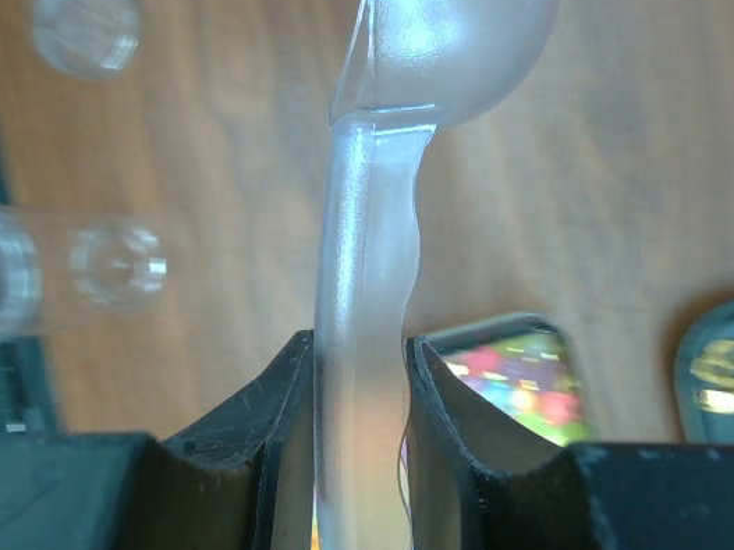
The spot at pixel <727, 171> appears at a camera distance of 27.8 cm.
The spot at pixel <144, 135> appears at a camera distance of 33.8 cm.
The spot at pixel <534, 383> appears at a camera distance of 29.2 cm.
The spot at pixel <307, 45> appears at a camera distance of 31.4 cm.
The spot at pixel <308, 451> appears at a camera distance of 10.4 cm.
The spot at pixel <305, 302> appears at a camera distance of 32.5 cm.
